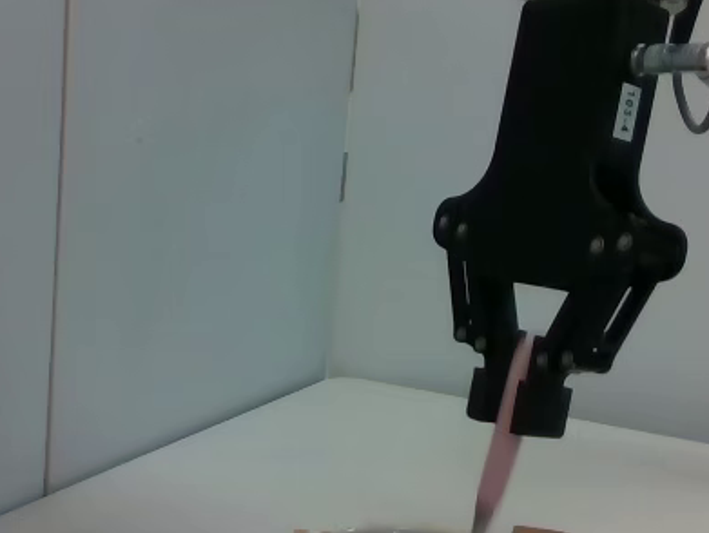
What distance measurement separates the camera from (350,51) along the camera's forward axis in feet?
3.099

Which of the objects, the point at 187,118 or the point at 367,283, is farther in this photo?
the point at 367,283

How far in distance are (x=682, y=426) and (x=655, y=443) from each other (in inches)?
2.07

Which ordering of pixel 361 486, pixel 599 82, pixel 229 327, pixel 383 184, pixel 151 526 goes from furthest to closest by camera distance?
pixel 383 184 → pixel 229 327 → pixel 361 486 → pixel 151 526 → pixel 599 82

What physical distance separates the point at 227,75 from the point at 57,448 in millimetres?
286

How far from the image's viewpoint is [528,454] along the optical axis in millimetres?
805

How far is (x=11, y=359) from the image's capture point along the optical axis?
0.598m

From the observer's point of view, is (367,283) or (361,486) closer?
(361,486)

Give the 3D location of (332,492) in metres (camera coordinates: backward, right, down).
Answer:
(-0.691, -0.014, 0.142)

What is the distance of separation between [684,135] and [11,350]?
544 millimetres

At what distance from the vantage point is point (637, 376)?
91.2 centimetres

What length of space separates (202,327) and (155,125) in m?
0.159

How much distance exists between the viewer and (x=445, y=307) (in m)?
0.953

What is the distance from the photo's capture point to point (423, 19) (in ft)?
3.048

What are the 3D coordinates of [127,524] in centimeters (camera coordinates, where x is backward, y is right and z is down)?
(-60.7, -12.6, 14.5)

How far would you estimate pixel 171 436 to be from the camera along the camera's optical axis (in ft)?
2.487

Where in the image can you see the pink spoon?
[488, 486]

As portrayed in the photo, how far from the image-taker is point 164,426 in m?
0.750
